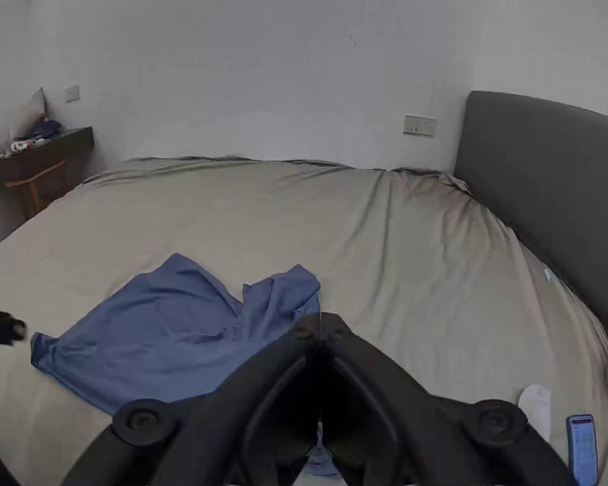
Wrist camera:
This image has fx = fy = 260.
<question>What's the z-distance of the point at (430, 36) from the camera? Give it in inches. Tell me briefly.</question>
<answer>Close to 33.8 inches.</answer>
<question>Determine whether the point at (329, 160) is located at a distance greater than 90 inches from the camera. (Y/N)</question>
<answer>N</answer>
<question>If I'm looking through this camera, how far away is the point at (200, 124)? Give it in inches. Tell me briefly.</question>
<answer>46.4 inches.</answer>
